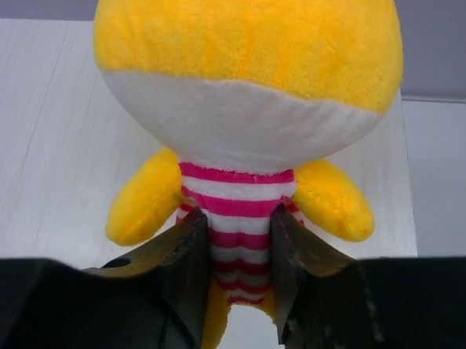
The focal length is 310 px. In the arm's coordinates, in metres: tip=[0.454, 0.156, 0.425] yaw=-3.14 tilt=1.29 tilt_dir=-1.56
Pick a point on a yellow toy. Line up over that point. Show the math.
Yellow toy: at (247, 75)
Where the gripper would land: (241, 203)
Error right in the picture ≈ 0.006 m
Error up in the picture ≈ 0.014 m
Picture right, in the arm's axes = (cos(yaw), sin(yaw)) = (cos(-3.14), sin(-3.14)) = (-1.000, -0.002)
Picture up, in the arm's axes = (-sin(yaw), cos(yaw)) = (0.002, -1.000)
Move = error right × picture right + error up × picture up = 0.006 × (-1.000, -0.002) + 0.014 × (0.002, -1.000) = (-0.006, -0.014) m
Goal = tip + move = (0.454, 0.156) + (-0.006, -0.014) = (0.448, 0.142) m
Length of the move = √((-0.006)² + (-0.014)²) = 0.015 m
Already lined up (within 0.02 m)? 0.015 < 0.02, so yes
